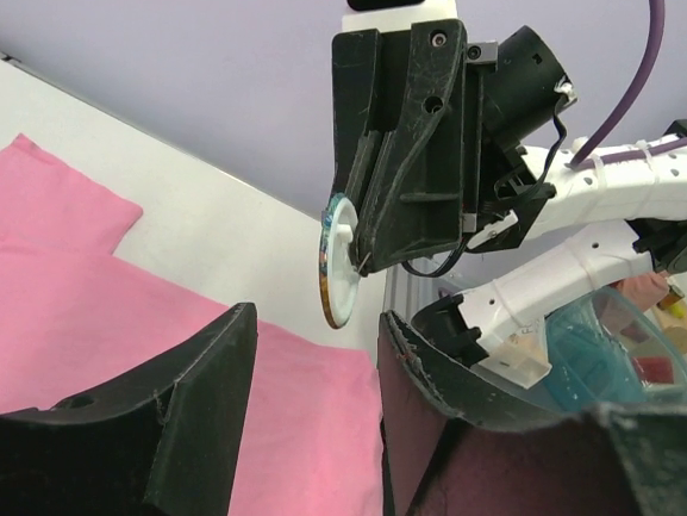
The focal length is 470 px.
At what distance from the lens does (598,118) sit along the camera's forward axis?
66.0 centimetres

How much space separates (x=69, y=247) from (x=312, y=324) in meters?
0.31

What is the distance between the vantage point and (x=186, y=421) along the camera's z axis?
0.262 ft

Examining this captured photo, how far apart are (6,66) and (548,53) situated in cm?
75.6

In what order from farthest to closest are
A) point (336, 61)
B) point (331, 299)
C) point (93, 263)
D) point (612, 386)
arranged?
1. point (612, 386)
2. point (93, 263)
3. point (336, 61)
4. point (331, 299)

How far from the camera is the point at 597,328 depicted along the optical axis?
0.95 metres

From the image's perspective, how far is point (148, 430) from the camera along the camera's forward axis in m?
0.06

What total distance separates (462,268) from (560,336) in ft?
0.72

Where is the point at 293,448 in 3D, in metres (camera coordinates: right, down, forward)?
(-0.054, 0.203, 0.495)

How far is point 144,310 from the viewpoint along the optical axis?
1.707 feet

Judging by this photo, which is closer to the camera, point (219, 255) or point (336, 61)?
point (336, 61)

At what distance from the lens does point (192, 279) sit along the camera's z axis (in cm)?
58.1

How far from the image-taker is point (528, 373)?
2.418 feet

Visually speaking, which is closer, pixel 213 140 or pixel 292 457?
pixel 292 457

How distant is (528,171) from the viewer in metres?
0.35

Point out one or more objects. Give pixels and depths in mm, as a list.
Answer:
- shirt (72, 294): 490 mm
- brooch (336, 265): 143 mm
- teal container (601, 354): 902 mm

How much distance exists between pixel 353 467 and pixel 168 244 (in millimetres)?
354

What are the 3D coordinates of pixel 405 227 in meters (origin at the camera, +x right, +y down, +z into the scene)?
(0.026, -0.013, 0.196)
